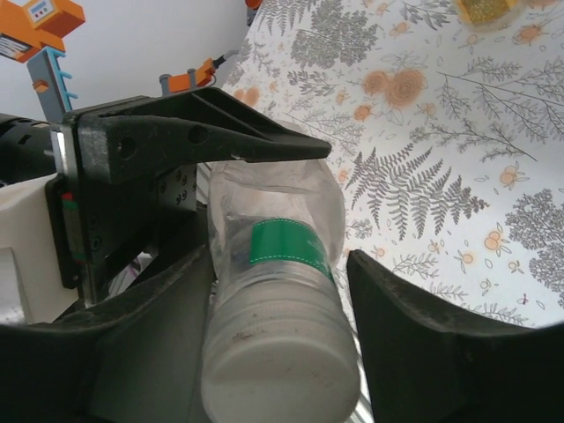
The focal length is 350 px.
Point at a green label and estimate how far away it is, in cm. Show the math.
Pixel: (278, 238)
Endpoints: (252, 237), (326, 253)
Size in the image = sqrt((326 - 252)^2 + (253 - 237)^2) = 76 px
Actual size ≈ 2.5 cm
Depth = focal length * actual size / size in the image = 350 * 2.5 / 76 = 11.5 cm
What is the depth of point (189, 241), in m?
0.20
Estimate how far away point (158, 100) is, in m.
0.15
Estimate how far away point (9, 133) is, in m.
0.16
